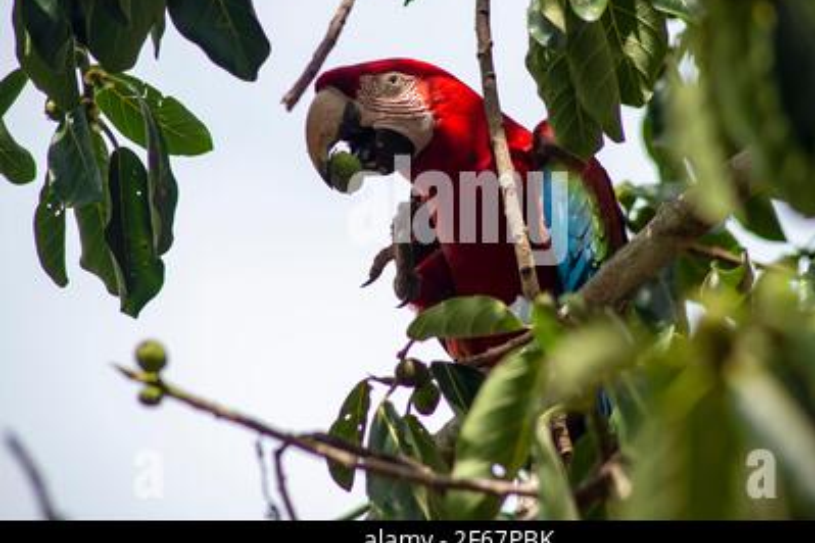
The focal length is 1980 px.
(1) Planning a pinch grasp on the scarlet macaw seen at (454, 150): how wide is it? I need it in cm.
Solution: Looks like 17.6 cm.
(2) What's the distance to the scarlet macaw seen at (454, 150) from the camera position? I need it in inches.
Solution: Maybe 65.5 in.
